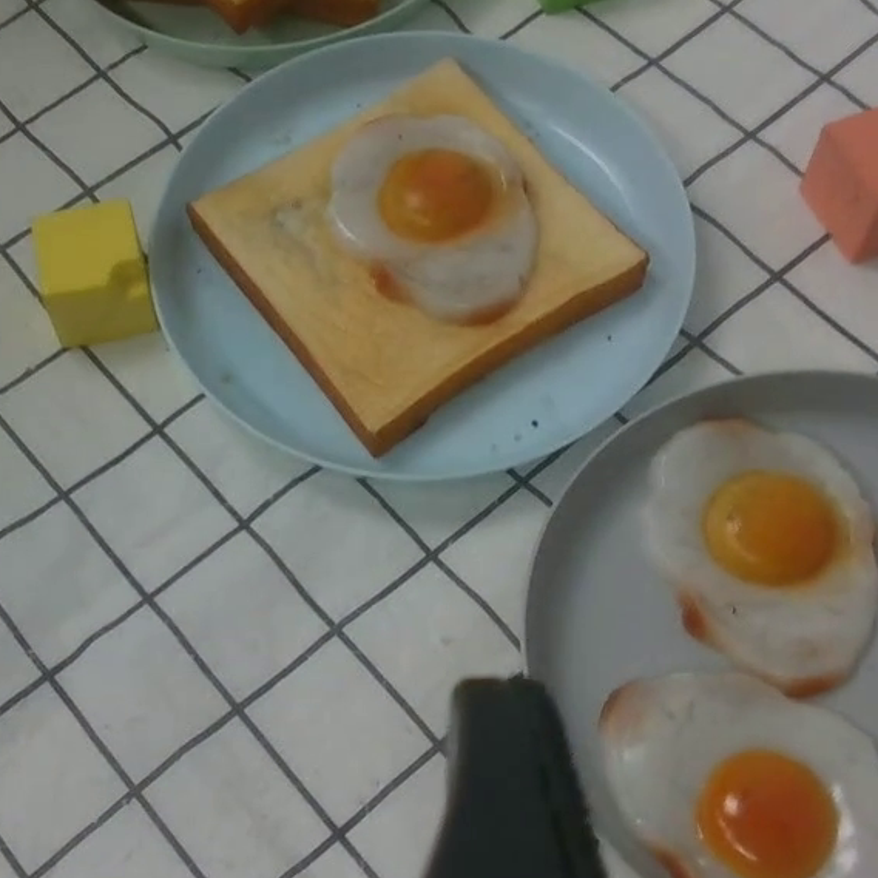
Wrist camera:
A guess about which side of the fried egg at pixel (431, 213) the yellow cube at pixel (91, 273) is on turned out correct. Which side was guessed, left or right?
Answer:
left
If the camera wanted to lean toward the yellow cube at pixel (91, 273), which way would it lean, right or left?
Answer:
left
